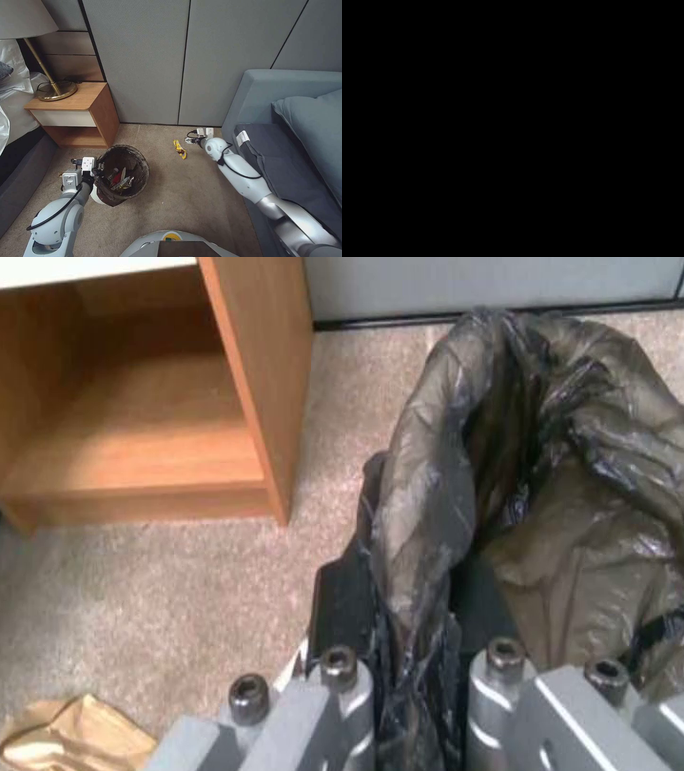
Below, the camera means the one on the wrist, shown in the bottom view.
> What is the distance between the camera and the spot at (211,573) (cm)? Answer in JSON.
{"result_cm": 60.9}
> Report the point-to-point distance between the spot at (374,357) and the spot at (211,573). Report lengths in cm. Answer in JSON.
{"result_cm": 37.2}
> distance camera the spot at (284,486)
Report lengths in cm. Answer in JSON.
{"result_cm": 62.1}
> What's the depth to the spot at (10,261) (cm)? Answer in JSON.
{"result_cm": 42.7}
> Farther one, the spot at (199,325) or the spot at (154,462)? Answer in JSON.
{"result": "spot at (199,325)"}
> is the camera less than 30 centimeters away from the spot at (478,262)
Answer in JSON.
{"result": false}
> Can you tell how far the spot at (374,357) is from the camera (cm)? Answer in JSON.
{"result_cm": 77.2}
